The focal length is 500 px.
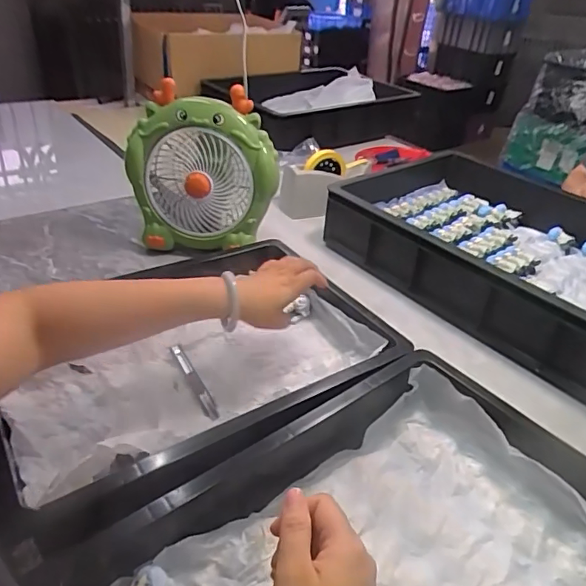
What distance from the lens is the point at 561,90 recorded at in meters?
1.97

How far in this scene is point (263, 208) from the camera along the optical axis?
84.1 cm

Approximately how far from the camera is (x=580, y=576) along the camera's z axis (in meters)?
0.45

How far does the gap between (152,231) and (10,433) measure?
0.44 m

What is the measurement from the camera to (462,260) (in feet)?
2.42

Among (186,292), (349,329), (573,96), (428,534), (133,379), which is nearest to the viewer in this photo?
(428,534)

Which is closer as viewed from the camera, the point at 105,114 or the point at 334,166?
the point at 334,166

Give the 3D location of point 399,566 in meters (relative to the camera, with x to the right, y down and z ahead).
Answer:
(0.093, 0.238, 0.435)

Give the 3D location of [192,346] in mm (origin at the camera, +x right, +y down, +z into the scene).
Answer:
(-129, 69, 638)

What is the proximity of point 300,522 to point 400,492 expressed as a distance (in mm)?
238

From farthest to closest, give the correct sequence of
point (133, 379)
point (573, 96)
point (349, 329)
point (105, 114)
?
point (573, 96), point (105, 114), point (349, 329), point (133, 379)

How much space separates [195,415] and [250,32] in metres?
1.31

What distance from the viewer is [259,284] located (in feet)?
1.87

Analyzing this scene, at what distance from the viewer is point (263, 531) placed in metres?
0.44

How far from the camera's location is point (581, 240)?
3.171 feet

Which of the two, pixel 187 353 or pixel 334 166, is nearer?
pixel 187 353

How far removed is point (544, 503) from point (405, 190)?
70.1cm

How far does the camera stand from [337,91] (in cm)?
166.1

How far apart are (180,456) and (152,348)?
0.717ft

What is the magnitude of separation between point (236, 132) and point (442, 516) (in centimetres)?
59.7

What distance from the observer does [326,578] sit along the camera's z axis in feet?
0.88

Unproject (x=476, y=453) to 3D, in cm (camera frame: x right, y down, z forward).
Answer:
(20.0, 17.5, 54.4)

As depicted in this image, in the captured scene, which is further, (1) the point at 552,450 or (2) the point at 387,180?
(2) the point at 387,180
